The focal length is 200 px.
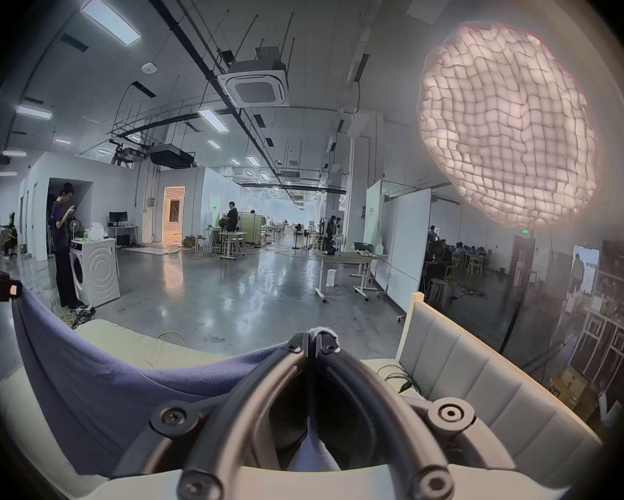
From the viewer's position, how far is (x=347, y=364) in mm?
71

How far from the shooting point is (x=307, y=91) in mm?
4116

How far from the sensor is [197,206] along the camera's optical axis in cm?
607.7

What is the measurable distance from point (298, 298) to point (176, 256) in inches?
161.04

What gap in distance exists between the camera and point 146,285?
2571 millimetres

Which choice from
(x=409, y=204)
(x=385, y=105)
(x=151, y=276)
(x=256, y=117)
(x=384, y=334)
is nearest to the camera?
(x=384, y=334)

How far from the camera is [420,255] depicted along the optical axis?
92.52 inches

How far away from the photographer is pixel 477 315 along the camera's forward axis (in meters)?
2.629

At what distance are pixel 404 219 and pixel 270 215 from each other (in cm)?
505.9

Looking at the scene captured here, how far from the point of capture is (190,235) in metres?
6.146

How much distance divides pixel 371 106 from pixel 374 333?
583.5 cm

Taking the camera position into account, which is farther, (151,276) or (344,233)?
(344,233)

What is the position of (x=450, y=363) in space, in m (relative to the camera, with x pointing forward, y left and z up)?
(0.524, -0.514, -0.414)

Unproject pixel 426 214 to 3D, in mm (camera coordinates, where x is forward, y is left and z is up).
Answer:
(2229, -1482, 462)

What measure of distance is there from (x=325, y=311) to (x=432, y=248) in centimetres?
246.1

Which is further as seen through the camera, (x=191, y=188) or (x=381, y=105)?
(x=191, y=188)

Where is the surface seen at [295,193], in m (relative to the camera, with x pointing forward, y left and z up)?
(6.933, 0.604, 2.067)

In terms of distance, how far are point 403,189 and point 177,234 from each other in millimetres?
8333

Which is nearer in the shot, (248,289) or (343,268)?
(248,289)

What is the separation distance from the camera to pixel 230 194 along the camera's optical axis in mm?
6921

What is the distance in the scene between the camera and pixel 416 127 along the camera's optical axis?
5.185 meters

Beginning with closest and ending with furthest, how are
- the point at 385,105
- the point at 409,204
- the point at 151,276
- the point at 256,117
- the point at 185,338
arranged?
the point at 185,338
the point at 409,204
the point at 151,276
the point at 385,105
the point at 256,117

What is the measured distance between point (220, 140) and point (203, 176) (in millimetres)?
1468
